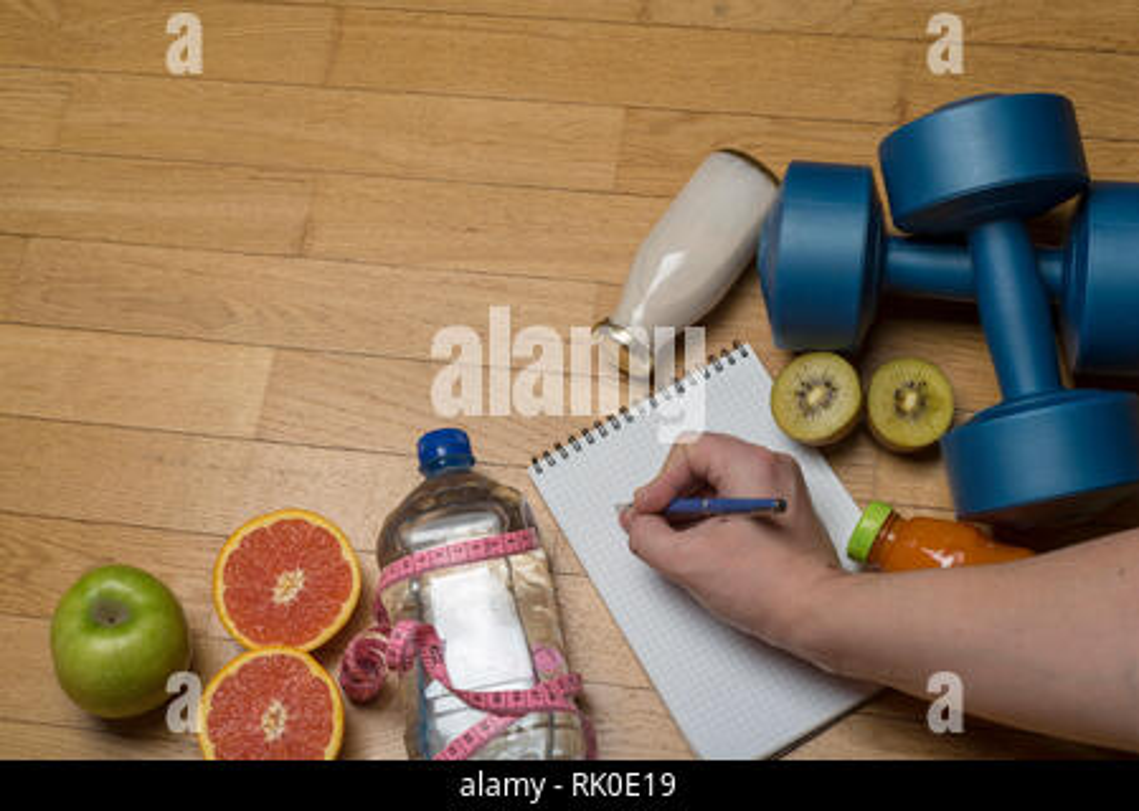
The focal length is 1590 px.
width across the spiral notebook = 6.2 in
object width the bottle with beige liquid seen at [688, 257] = 2.3 in
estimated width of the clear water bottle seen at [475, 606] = 3.7 in
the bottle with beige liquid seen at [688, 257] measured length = 5.9 in
